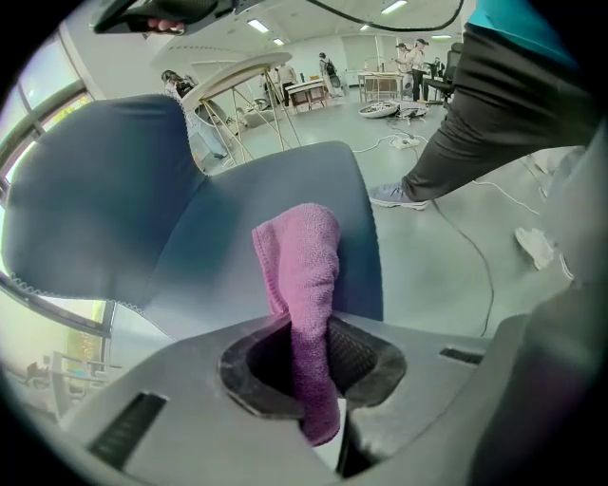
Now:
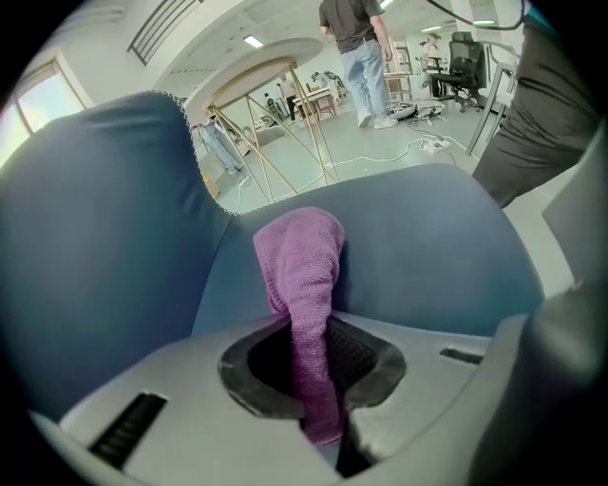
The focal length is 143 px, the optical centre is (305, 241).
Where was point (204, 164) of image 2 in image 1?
[193, 143]
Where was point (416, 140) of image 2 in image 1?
[388, 136]
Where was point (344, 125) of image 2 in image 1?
[329, 117]
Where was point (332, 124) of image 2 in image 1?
[319, 115]
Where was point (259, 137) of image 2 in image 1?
[250, 119]
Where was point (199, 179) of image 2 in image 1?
[185, 152]
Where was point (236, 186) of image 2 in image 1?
[220, 164]
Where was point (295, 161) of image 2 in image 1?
[277, 147]
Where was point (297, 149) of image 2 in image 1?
[281, 135]
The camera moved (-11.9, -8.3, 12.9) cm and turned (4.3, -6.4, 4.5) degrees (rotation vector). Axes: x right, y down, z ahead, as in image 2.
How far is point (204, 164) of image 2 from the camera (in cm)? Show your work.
Match in image 1: (193, 143)
Lens distortion: too large to triangulate
Depth ~ 210.5 cm
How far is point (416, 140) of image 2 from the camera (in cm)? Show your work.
Match in image 1: (388, 136)
Lens distortion: too large to triangulate
Depth ~ 79.6 cm
